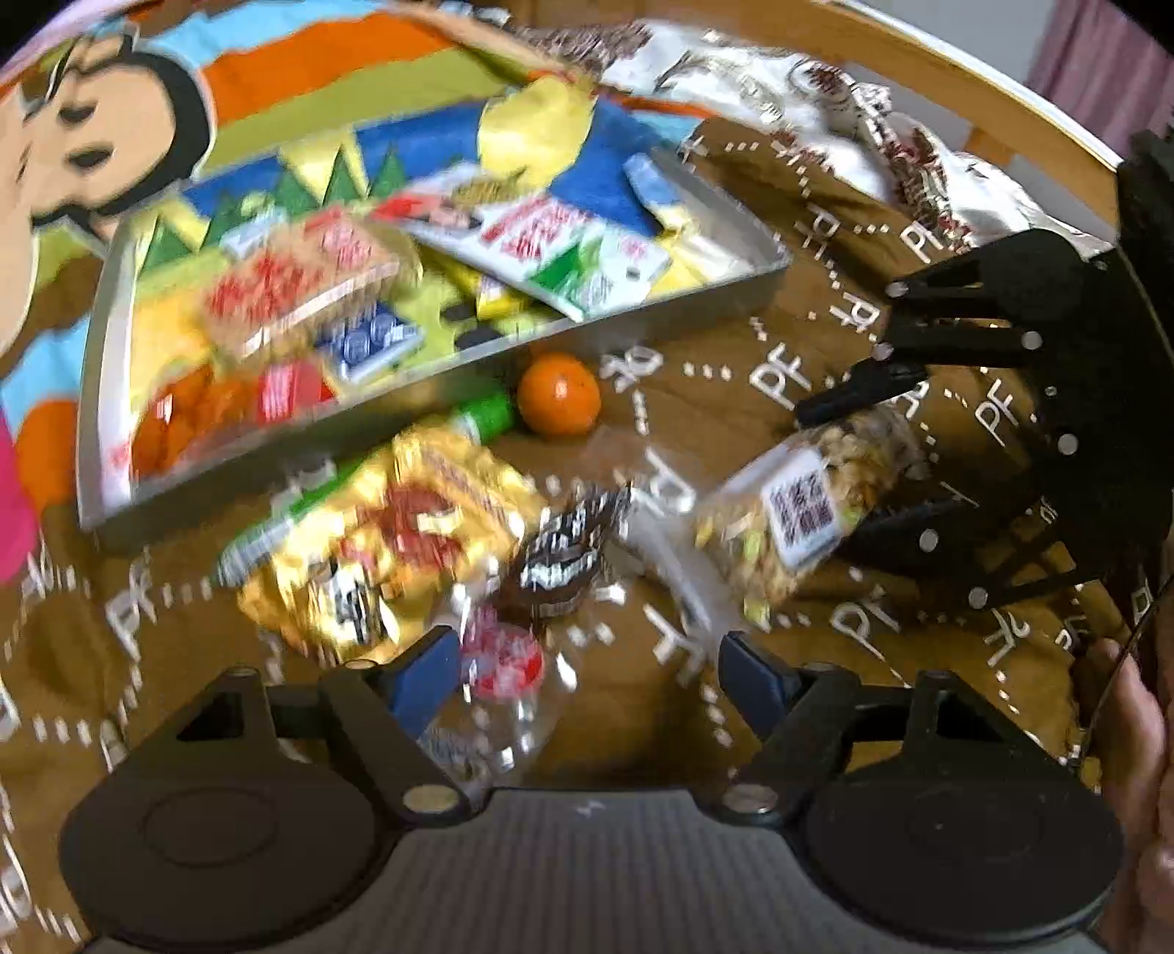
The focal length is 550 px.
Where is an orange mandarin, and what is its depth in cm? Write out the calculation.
Location: (559, 394)
Edges: (516, 397), (600, 393)
Span in the image = sqrt((600 - 516)^2 + (397 - 393)^2) = 84 px
Physical span ≈ 3.3 cm
Depth = focal length * physical span / span in the image = 550 * 3.3 / 84 = 21.6 cm
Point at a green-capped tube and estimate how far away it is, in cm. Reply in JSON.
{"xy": [480, 414], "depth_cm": 21.4}
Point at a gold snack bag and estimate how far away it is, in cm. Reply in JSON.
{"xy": [381, 543], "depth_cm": 17.0}
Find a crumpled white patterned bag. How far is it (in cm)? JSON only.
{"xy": [807, 95], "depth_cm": 35.3}
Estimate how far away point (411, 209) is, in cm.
24.8
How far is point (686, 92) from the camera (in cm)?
36.0
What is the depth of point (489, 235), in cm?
25.1
